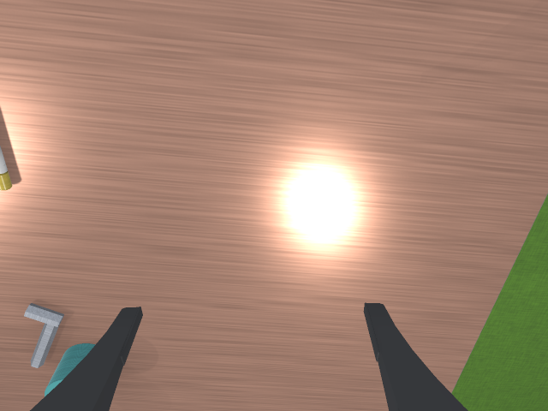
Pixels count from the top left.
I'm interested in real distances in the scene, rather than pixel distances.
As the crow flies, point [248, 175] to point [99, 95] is 3.5 inches.
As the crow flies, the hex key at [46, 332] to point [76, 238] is 3.2 inches.
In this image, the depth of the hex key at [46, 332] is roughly 11.4 inches.
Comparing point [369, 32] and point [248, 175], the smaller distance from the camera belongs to point [369, 32].
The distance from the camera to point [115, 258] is 10.6 inches.
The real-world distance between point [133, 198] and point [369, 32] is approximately 6.2 inches.
